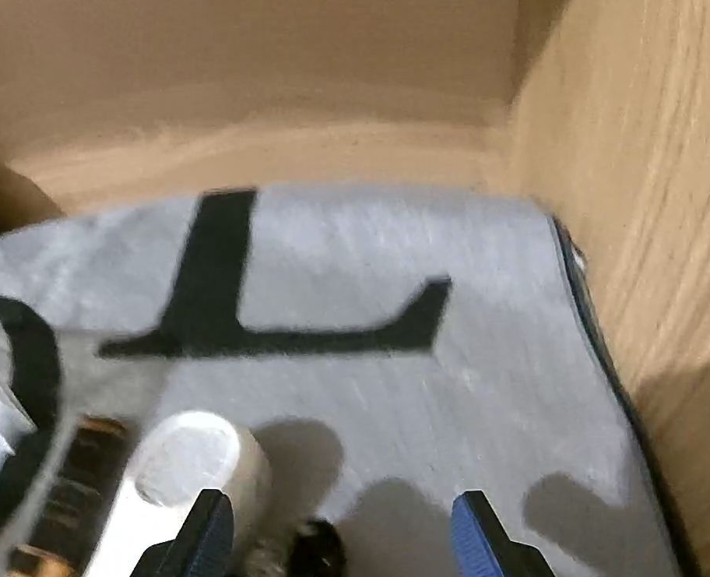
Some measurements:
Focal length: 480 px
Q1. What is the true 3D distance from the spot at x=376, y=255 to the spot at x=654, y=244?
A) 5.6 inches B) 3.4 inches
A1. A

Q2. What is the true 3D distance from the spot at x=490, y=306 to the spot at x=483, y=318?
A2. 0.4 inches

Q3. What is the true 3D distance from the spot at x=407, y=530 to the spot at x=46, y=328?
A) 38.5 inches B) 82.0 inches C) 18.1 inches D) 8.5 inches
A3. D

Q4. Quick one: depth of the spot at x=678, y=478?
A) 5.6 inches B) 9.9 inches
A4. A

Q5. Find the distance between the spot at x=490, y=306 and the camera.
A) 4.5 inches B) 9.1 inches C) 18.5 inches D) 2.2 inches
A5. B

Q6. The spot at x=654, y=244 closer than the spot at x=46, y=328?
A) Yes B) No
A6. A

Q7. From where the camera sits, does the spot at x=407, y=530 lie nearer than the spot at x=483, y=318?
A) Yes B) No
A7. A

